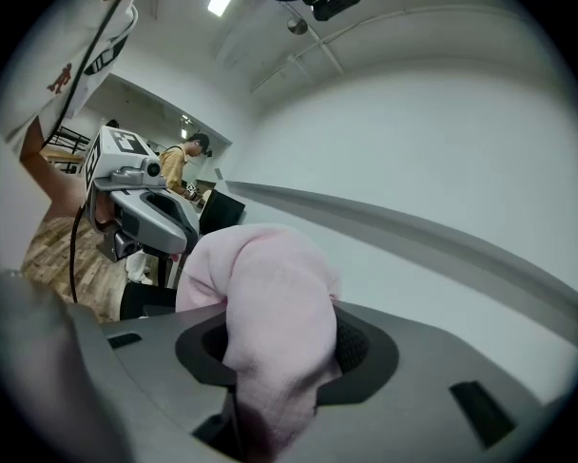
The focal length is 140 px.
**Question:** distance camera the spot at pixel (397, 293)
I need it in cm.
**Answer:** About 53 centimetres.

**Question:** distance camera the spot at pixel (244, 104)
I need it in cm.
**Answer:** About 193 centimetres.

**Question:** distance camera the spot at pixel (295, 142)
I need it in cm.
**Answer:** About 118 centimetres.

**Question:** distance camera the spot at pixel (233, 125)
I need it in cm.
**Answer:** About 199 centimetres.

**Question:** distance camera the spot at pixel (405, 253)
I need it in cm.
**Answer:** About 57 centimetres.

**Question:** distance camera the spot at pixel (221, 211)
I need it in cm.
**Answer:** About 142 centimetres.

**Question:** Depth estimate for the spot at pixel (240, 129), please. I need it in cm.
**Answer:** Maybe 209 centimetres.

**Question:** Estimate, in the real 3D scene, the distance from the spot at pixel (233, 125) to the spot at pixel (244, 104). I need it in cm.
**Answer:** They're about 47 centimetres apart.

